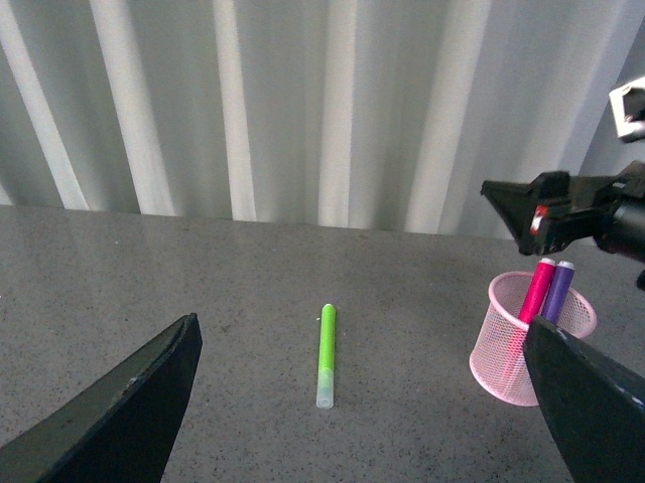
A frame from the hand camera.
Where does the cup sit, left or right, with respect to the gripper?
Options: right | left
right

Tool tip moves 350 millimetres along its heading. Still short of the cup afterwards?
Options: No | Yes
No

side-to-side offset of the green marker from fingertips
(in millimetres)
3 millimetres to the left

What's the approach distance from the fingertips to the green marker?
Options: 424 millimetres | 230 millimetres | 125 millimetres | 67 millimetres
230 millimetres

